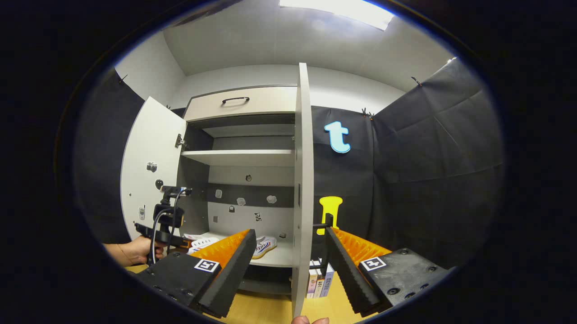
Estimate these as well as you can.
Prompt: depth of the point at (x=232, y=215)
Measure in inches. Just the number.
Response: 27

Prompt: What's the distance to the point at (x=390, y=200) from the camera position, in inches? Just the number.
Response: 32

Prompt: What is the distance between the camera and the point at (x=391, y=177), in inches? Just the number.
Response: 33

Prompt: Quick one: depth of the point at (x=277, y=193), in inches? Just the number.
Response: 28

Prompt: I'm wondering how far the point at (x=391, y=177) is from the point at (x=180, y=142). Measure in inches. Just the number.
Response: 48

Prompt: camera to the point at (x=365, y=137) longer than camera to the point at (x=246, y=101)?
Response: yes

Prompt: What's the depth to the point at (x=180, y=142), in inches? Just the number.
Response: 18

